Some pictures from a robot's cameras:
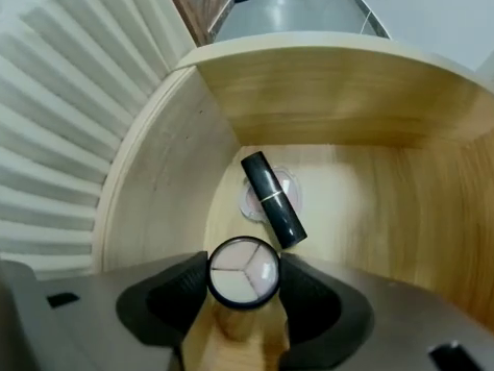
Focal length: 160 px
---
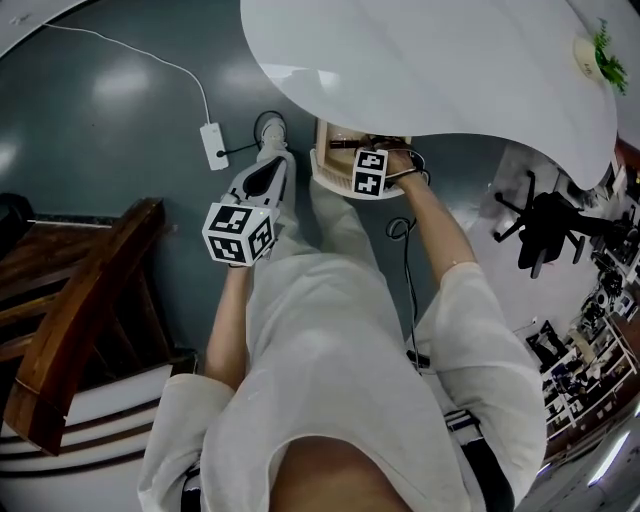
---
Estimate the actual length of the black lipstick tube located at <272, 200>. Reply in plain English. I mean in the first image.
The object referred to as the black lipstick tube located at <272, 200> is roughly 80 mm long.
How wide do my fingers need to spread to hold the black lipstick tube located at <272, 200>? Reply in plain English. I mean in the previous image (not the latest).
To fit around the black lipstick tube located at <272, 200>, the fingers should spread 20 mm.
